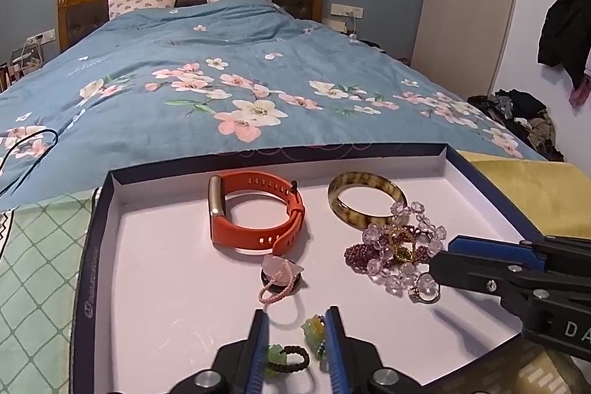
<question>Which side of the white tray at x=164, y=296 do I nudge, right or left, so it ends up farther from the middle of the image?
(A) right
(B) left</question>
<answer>A</answer>
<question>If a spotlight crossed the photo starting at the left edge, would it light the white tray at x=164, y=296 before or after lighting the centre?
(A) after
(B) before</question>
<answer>B</answer>
